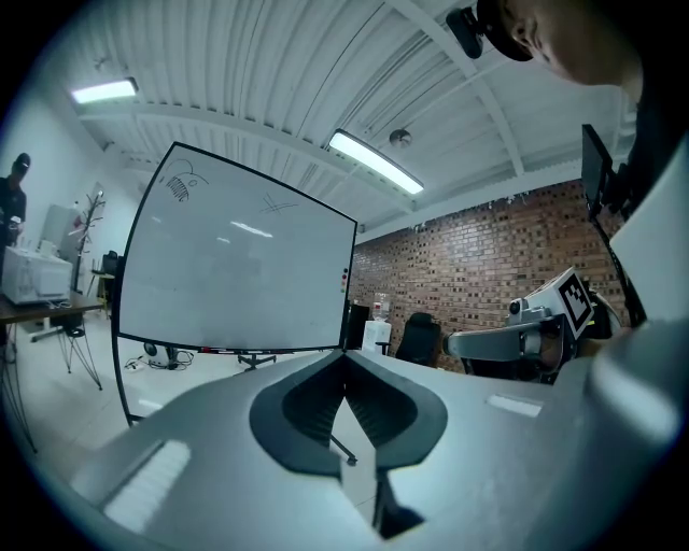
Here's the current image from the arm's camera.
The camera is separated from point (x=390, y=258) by 2.87 metres.
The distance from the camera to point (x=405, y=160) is 1.77 metres.
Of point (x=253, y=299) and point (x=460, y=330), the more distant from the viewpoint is point (x=460, y=330).
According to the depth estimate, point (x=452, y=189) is 1.99 metres from the camera.
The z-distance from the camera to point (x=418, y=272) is 2.30 metres.
